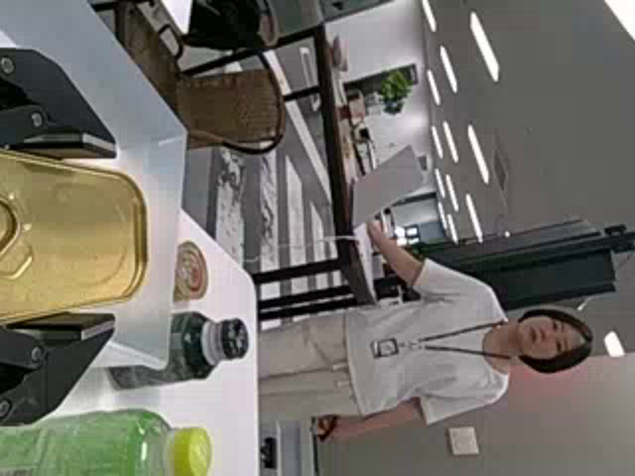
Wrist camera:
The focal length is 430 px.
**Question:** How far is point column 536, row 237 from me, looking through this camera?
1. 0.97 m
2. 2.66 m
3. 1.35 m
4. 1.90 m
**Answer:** 4

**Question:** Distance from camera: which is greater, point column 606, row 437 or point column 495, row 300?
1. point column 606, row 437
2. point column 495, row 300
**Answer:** 1

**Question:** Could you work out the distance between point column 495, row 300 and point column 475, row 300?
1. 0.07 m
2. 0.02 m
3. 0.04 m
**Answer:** 1

